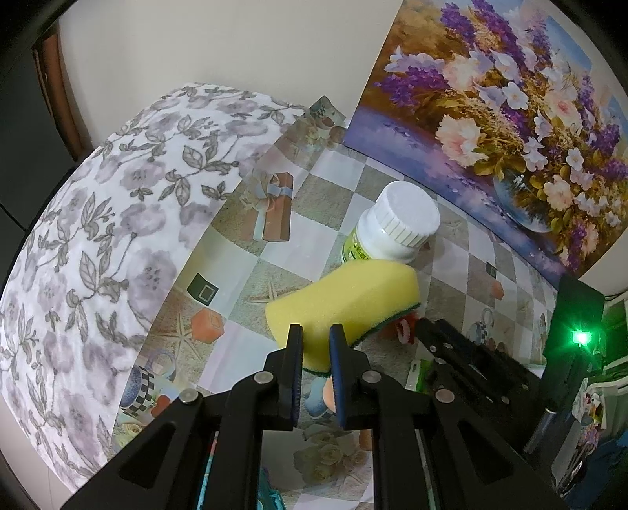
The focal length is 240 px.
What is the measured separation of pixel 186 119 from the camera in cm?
29.9

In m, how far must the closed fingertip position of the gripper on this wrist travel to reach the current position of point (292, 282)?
0.10

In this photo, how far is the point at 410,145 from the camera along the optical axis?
29.1 cm

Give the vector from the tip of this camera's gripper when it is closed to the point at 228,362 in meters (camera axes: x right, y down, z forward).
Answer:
(-0.072, 0.045, 0.058)

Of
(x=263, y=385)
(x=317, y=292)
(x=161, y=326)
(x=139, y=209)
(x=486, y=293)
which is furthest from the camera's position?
(x=486, y=293)

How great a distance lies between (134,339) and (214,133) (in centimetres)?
29.1

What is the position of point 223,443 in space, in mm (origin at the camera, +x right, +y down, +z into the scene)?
(-23, 44, 47)

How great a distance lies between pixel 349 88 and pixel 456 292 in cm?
35.7

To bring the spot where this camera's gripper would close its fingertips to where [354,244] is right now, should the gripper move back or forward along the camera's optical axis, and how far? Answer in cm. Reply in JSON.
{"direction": "forward", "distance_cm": 7.1}

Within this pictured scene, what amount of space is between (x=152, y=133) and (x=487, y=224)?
57.1 cm

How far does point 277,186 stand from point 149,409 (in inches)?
10.49

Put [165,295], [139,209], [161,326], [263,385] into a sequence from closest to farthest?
[263,385]
[161,326]
[165,295]
[139,209]

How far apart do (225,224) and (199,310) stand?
3.37 inches

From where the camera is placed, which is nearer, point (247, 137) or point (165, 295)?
point (165, 295)

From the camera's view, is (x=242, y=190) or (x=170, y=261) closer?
(x=170, y=261)

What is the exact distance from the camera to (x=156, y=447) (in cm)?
4.3

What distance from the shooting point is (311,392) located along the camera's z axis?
0.19 metres

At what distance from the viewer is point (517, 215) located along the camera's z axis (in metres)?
0.29

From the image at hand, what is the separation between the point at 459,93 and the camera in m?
0.20

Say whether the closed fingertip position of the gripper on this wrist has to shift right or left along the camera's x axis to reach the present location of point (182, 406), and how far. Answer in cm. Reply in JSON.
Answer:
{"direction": "left", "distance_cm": 4.0}

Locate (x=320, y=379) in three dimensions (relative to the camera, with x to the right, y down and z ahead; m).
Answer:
(0.007, 0.098, 0.199)

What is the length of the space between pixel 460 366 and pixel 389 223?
4.47 inches

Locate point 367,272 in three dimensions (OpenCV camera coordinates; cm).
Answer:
(3.4, 0.2, 14.7)

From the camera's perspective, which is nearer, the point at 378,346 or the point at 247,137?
the point at 378,346

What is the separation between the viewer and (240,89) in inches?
14.47

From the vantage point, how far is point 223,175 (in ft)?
0.87

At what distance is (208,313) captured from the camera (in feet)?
0.65
